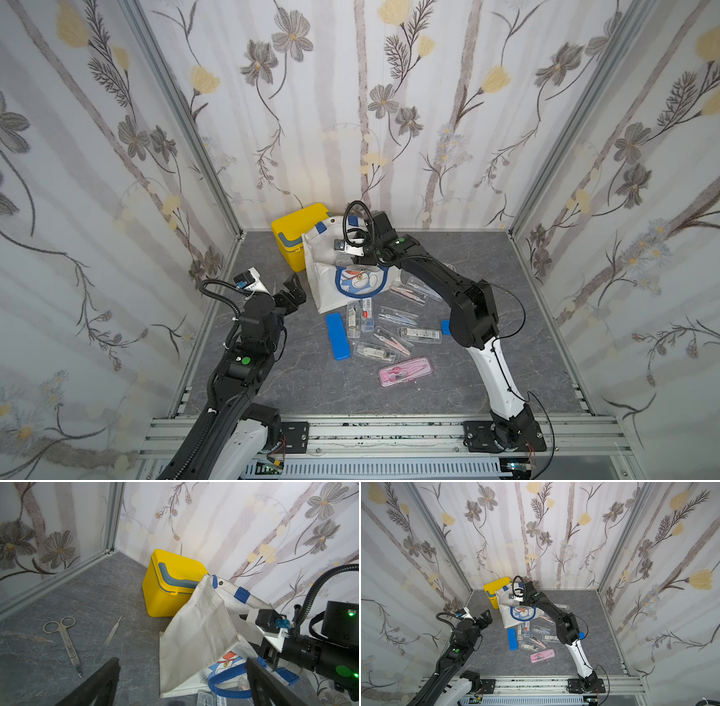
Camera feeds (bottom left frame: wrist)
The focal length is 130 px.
Looking down the gripper's axis, the fingertips are behind the yellow plastic box at 171,590 by 230mm.
The gripper's remaining advance to be level with the canvas bag at 198,635 is 124mm.
For alignment with the canvas bag at 198,635, the direction of travel is right.
The along-axis distance from the fingertips to the thin metal blade at 108,639 works out to 158mm.
To line up with the yellow plastic box at 171,590, the gripper must shift left.
With respect to the gripper tips, the lateral displacement of the thin metal blade at 108,639 is 176mm left.
